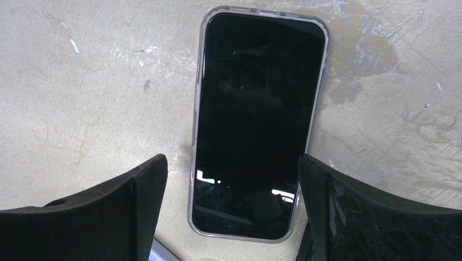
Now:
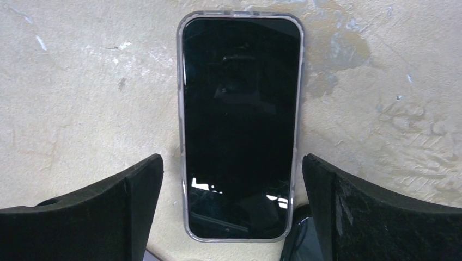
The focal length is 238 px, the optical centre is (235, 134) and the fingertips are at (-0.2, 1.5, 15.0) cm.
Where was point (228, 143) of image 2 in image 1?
[241, 141]
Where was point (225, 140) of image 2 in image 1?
[239, 138]
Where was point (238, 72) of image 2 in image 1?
[259, 72]
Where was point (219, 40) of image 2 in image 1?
[242, 37]
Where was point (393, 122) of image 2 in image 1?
[420, 131]
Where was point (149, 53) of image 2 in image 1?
[173, 56]
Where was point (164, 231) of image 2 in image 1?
[182, 229]
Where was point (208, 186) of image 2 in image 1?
[215, 181]
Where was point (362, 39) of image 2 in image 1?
[389, 44]
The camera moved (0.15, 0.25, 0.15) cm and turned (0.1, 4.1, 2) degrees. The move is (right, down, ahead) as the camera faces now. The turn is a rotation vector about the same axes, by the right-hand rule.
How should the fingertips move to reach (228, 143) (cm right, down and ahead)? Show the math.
Same point in image 1: (241, 141)
Lens distortion: small
Corrected for the turn = (241, 141) rotated by (-0.1, -4.1, -2) degrees = (224, 142)
Shift in x = 224 - 228 = -4 px, too small to triangulate
Estimated depth: about 15.4 cm
Right of the camera = (x - centre x) * depth / focal length = (228 - 235) * 15.4 / 238 = -0.5 cm
Down from the camera = (y - centre y) * depth / focal length = (143 - 134) * 15.4 / 238 = 0.6 cm
Offset = (right, down, depth) - fingertips = (-0.5, 0.6, 15.4) - (-0.2, 1.5, 15.0) = (-0.3, -0.9, 0.4) cm
Between the fingers? maybe
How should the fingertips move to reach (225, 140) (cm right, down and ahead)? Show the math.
Same point in image 1: (239, 138)
Lens distortion: small
Corrected for the turn = (239, 138) rotated by (-0.1, -4.1, -2) degrees = (222, 139)
Shift in x = 222 - 225 = -3 px, too small to triangulate
Estimated depth: about 15.3 cm
Right of the camera = (x - centre x) * depth / focal length = (225 - 235) * 15.3 / 238 = -0.6 cm
Down from the camera = (y - centre y) * depth / focal length = (140 - 134) * 15.3 / 238 = 0.4 cm
Offset = (right, down, depth) - fingertips = (-0.6, 0.4, 15.3) - (-0.2, 1.5, 15.0) = (-0.4, -1.1, 0.3) cm
Between the fingers? maybe
